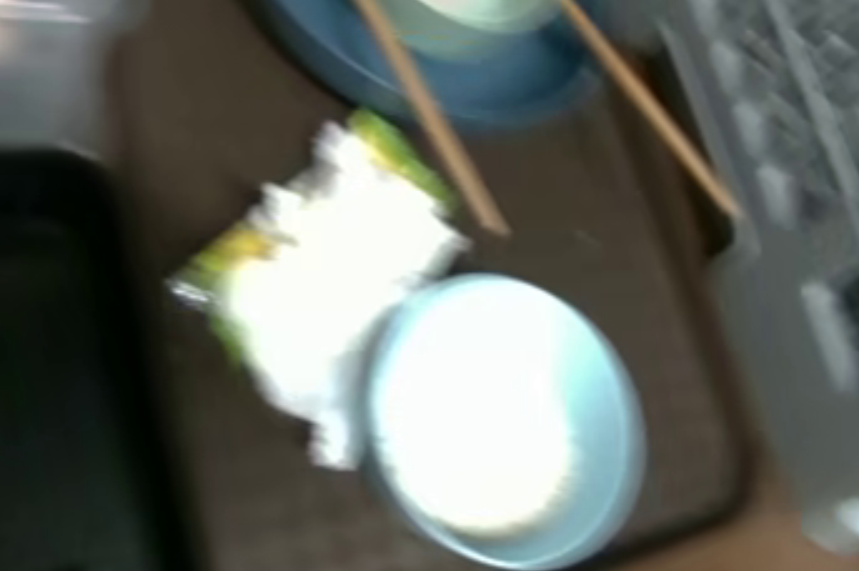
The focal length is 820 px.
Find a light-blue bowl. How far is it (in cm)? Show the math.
Position in the image: (484, 316)
Edge pixels: (373, 358), (638, 490)
Apparent size = √((638 − 373)² + (490 − 358)²) = 296 px
Real size ≈ 12.8 cm
Distance from the camera = focal length × real size / apparent size = 820 × 12.8 / 296 = 35.5 cm
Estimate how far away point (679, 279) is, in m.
0.47
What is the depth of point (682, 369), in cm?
44.7
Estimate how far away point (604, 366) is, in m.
0.37
